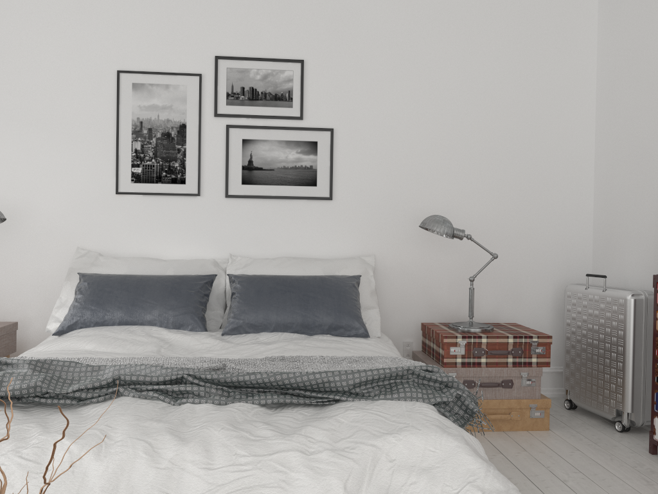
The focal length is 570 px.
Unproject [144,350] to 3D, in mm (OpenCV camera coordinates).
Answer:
(-906, 509, 2795)

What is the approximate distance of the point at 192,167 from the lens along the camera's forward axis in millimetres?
3795

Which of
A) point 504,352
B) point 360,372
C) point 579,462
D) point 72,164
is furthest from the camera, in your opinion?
point 72,164

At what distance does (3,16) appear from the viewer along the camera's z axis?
3674 millimetres

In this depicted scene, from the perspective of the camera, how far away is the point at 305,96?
3.86 m

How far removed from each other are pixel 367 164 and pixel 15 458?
9.35ft

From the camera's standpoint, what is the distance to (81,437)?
1.63 metres

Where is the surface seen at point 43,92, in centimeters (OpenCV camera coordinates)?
(-186, -100, 371)

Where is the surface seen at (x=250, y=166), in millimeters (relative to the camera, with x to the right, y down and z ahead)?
(-529, -542, 3828)

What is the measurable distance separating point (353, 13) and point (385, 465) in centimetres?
316

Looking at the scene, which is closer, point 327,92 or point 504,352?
point 504,352

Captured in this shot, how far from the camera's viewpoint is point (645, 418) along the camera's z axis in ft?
10.7

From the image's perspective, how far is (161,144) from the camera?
3.77 meters

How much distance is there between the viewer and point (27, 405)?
77.7 inches

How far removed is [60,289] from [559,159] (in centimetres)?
352

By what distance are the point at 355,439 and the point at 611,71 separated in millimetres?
3357

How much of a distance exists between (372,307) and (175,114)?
1.81m

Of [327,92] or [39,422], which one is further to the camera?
[327,92]

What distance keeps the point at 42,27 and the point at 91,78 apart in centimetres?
44

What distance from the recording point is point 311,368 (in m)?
2.29

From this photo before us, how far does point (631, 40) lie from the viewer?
144 inches

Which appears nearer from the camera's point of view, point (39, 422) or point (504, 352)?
point (39, 422)

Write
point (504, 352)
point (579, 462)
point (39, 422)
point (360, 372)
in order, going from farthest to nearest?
point (504, 352) > point (579, 462) > point (360, 372) > point (39, 422)
